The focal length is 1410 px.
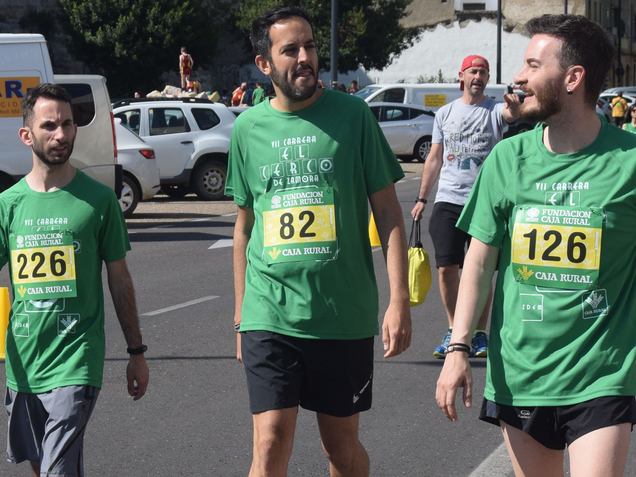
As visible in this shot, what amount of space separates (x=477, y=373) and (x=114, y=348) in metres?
2.68

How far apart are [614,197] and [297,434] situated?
11.9ft

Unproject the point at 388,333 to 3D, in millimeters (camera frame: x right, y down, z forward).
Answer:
(208, 282, 4212)

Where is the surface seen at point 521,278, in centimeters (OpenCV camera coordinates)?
(52, 10, 367)

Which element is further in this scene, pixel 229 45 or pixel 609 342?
pixel 229 45

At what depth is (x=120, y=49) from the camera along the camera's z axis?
43.4 m

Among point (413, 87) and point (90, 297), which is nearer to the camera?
point (90, 297)

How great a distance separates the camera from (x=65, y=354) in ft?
14.2

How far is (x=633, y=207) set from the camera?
11.8 ft

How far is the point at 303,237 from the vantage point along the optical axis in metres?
4.16

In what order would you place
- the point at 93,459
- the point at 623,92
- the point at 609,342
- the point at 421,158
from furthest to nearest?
the point at 623,92 > the point at 421,158 > the point at 93,459 > the point at 609,342

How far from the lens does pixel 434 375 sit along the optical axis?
341 inches

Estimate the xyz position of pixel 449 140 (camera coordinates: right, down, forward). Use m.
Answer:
(0.78, -0.58, 8.54)

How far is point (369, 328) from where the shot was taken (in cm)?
426

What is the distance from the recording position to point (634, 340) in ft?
11.9

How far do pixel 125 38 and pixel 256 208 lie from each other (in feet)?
132

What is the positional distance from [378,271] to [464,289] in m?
10.5

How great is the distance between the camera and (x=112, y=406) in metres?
7.62

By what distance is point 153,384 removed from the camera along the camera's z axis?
8291mm

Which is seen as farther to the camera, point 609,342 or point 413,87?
point 413,87

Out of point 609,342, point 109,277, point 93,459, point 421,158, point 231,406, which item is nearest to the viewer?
point 609,342

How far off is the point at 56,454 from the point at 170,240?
13663 mm

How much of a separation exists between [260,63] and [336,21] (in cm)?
3298
